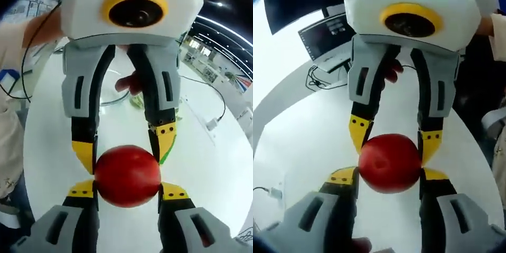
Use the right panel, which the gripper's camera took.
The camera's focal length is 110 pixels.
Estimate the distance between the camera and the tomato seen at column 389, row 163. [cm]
10.1 cm.

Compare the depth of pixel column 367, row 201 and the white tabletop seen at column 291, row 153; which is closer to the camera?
Pixel column 367, row 201.

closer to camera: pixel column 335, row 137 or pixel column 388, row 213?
Pixel column 388, row 213.

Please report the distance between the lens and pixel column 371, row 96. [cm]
10.8 cm.

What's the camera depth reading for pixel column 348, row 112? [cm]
34.1 cm.

